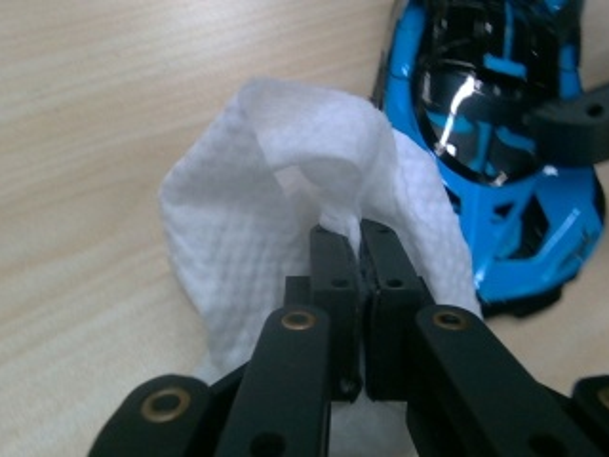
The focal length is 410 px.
1. Estimate the distance from the camera to the point at (27,282). Use cm.
Roughly 10.7 cm
2. How far into the scene is the point at (155,254), counting from the camera? Use cm.
Roughly 11.4 cm
3. What's the range from the camera to the point at (590,336)? Use cm.
Roughly 11.8 cm
4. Need the closer of the point at (381,256) and the point at (491,92) to the camera.
The point at (381,256)
